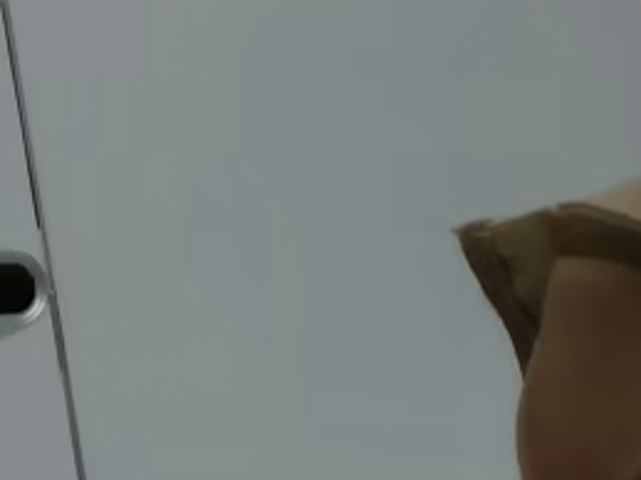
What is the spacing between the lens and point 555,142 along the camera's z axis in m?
0.932

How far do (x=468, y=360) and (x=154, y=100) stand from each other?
24.8 centimetres

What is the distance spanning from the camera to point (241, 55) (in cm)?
88.5

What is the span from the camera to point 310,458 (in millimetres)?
897

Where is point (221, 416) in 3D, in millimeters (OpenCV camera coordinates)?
(-58, 104, 883)

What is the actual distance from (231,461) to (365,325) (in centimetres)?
11.3

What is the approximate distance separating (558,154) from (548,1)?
0.096 m

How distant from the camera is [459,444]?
3.010 ft

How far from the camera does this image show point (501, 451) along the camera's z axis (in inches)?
36.33

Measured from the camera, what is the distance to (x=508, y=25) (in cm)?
92.5

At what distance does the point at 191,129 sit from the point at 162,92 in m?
0.028

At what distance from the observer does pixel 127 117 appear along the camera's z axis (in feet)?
2.848

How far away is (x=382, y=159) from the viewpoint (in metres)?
0.907

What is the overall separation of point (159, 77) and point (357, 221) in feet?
0.481

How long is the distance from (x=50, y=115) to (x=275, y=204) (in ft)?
0.465

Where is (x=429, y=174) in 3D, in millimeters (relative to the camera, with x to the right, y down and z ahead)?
(67, -40, 914)

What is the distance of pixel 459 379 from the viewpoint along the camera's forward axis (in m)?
0.918

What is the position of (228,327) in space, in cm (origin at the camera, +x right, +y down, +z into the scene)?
(-5.4, 5.2, 88.4)
